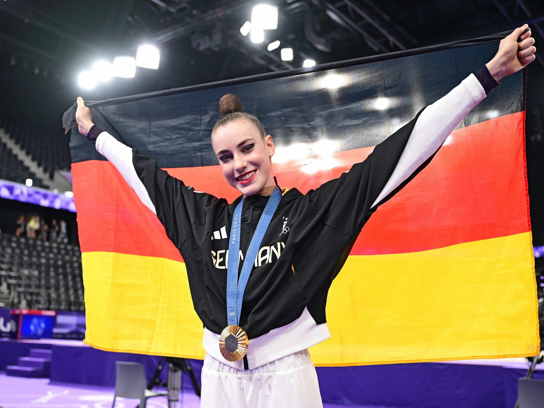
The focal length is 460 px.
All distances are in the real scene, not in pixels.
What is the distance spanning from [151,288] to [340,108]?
120 cm

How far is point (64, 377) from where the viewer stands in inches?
291

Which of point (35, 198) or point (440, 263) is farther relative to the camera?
point (35, 198)

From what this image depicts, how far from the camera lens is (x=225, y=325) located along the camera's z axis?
4.30 ft

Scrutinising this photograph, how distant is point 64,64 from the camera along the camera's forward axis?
9916mm

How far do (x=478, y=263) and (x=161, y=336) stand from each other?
1.39 metres

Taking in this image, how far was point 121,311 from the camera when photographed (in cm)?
214

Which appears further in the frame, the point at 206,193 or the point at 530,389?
the point at 530,389

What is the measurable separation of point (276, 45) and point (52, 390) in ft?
22.7

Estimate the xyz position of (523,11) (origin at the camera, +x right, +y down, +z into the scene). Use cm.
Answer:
(433, -332, 800)

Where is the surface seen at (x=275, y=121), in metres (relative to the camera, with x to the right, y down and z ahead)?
(0.02, -0.38, 2.14)

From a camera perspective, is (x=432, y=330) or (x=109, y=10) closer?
(x=432, y=330)

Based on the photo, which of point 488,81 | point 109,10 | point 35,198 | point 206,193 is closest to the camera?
point 488,81

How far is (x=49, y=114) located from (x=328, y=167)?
18295 mm

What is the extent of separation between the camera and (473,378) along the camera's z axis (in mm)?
4870

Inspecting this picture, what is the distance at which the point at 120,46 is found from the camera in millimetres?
7788

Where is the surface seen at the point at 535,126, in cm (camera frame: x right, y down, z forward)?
(597, -175, 1049)

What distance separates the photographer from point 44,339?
9.99 metres

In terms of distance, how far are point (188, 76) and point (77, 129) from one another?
7918 millimetres

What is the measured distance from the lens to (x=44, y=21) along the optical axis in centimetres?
801

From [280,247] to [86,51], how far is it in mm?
8133

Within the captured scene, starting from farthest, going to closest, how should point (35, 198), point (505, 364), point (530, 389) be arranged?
point (35, 198), point (505, 364), point (530, 389)

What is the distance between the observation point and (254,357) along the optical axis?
4.21ft
